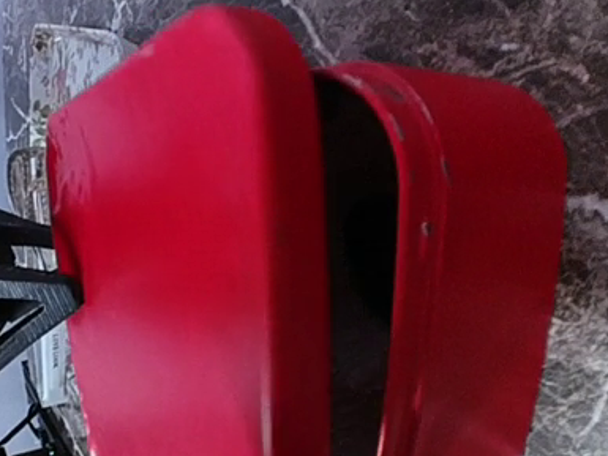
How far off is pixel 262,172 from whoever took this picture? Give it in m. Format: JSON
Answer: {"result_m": 0.084}
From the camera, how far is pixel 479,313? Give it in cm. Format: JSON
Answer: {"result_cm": 9.7}
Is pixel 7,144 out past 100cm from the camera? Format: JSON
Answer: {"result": false}
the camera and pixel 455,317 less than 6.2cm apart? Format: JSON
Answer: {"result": false}
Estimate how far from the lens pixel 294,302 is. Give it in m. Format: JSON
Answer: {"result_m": 0.086}
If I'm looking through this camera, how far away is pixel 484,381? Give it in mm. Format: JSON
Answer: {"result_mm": 104}
